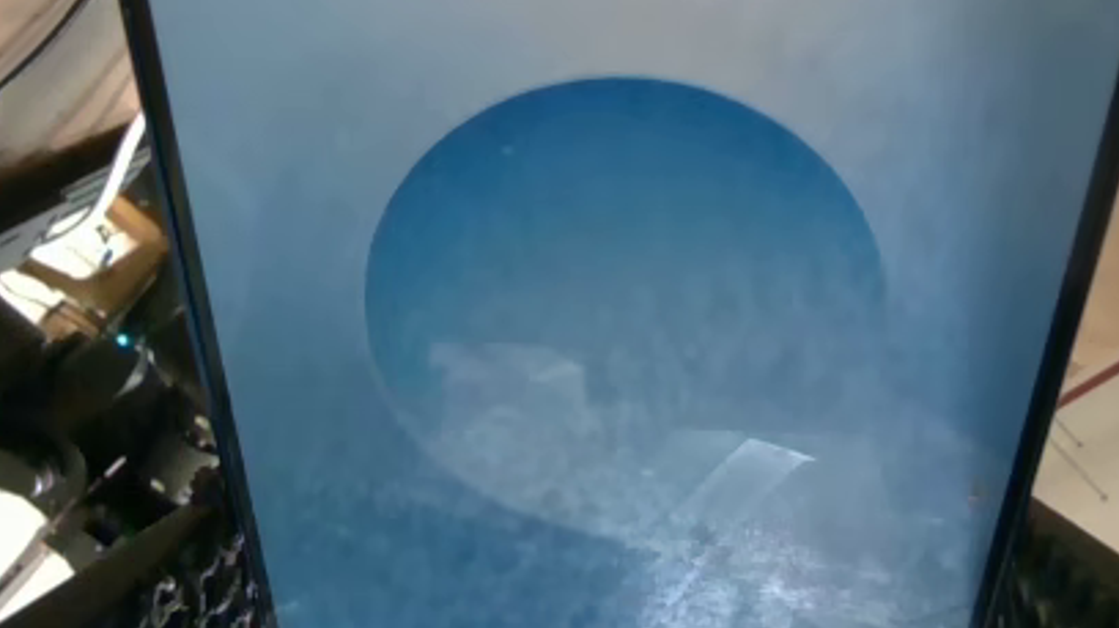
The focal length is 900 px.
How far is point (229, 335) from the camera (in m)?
0.08
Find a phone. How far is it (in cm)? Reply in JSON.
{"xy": [645, 17], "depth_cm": 6.6}
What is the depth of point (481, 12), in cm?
6.6
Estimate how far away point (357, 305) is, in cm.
7.6
